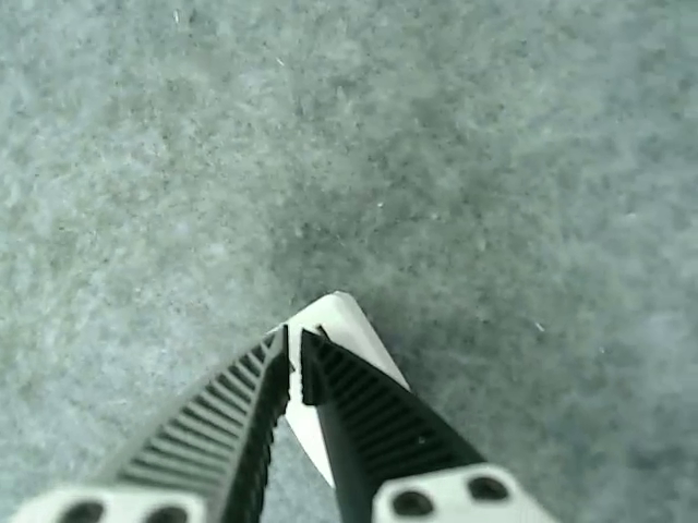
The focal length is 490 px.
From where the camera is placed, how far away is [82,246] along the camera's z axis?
5.76 inches

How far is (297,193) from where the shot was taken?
13.9cm

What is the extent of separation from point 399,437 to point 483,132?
0.078 m

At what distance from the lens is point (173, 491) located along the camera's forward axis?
7.7 cm

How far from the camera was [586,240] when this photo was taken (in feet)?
0.415

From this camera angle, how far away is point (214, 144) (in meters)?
0.143

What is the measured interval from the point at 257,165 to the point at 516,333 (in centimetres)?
8.5

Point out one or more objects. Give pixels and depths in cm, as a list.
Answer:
- socket (359, 331): 13.0 cm

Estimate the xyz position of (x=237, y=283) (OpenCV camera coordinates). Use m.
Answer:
(-0.030, 0.007, 0.142)

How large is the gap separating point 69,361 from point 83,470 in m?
0.033

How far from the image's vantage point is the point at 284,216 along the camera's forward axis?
5.50 inches

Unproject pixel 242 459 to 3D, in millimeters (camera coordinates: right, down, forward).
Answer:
(-17, 34, 85)

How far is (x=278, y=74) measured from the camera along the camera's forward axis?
0.455ft

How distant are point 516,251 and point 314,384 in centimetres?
6.2

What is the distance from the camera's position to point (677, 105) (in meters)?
0.119
